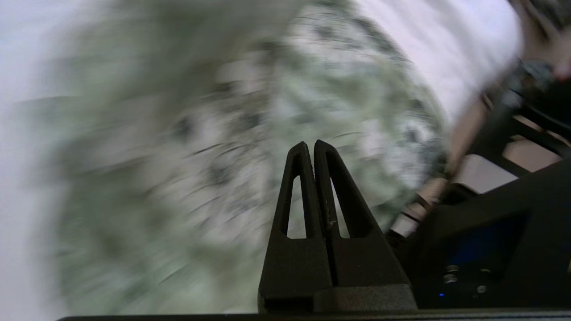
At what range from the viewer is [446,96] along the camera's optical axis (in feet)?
1.33

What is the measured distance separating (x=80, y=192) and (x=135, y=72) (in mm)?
130

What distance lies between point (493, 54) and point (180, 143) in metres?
0.47

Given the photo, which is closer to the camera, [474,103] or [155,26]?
[155,26]

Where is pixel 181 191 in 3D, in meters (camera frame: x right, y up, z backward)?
(-0.107, -0.029, -0.300)

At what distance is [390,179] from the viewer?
364 millimetres

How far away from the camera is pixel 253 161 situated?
0.32 m

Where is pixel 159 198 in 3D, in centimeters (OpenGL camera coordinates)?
(-12.7, -3.5, -29.3)

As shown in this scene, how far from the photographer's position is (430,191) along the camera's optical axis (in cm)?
38.3

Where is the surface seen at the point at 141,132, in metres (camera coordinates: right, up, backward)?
(-0.144, 0.032, -0.291)

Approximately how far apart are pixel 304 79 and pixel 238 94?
0.08 meters

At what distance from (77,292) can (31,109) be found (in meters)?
0.18

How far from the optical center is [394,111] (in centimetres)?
38.1

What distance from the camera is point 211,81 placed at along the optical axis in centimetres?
32.2

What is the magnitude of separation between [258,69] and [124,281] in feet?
0.86

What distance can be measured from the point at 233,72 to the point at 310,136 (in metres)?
0.12

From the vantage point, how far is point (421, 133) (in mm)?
387

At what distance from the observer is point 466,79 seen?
0.42 metres

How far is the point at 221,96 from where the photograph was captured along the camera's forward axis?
1.064ft
